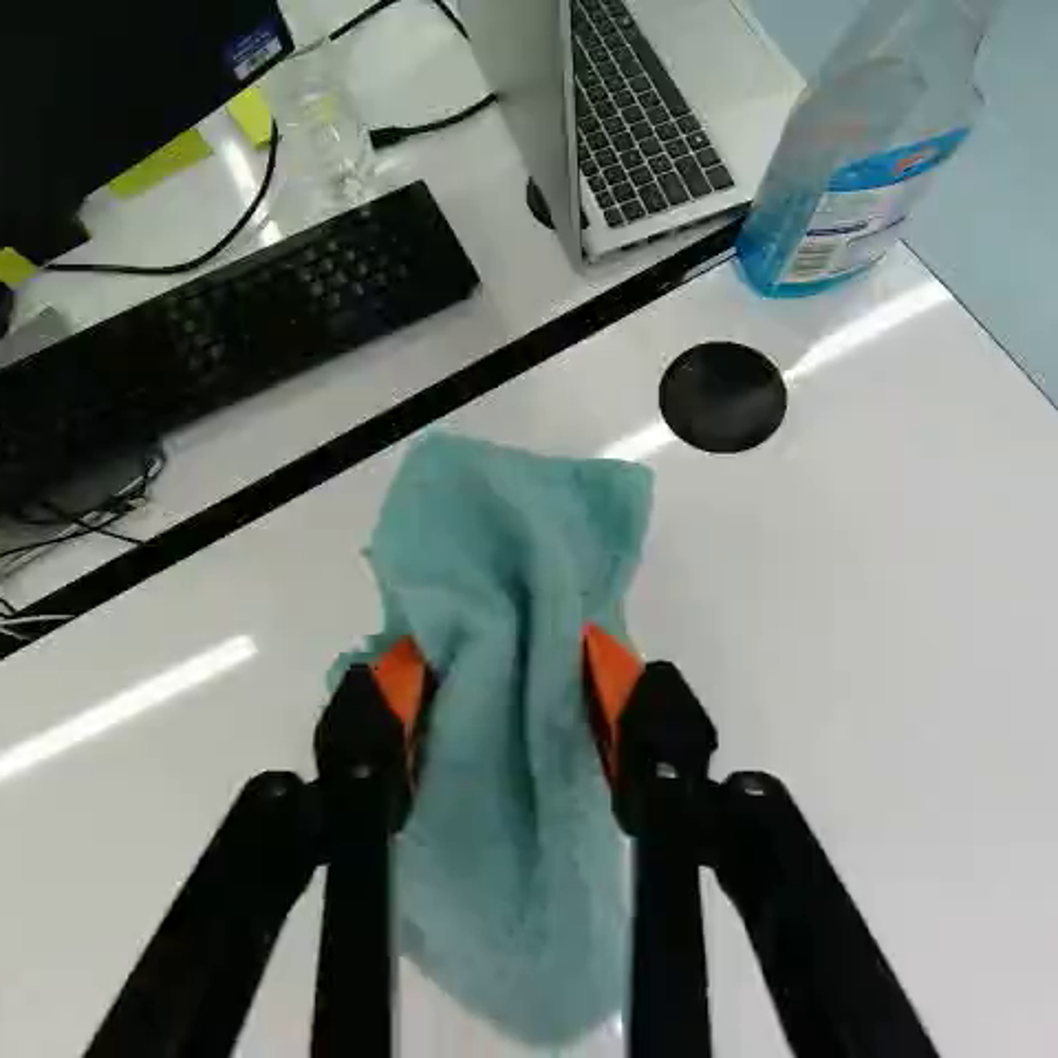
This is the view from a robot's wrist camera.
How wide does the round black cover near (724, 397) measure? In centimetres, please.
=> 9.0 cm
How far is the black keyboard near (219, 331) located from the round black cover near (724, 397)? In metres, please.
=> 0.391 m
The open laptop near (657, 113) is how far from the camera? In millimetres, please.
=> 420 mm
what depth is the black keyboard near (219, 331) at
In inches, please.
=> 16.4 in
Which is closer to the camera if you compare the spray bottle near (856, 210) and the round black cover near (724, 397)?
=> the spray bottle
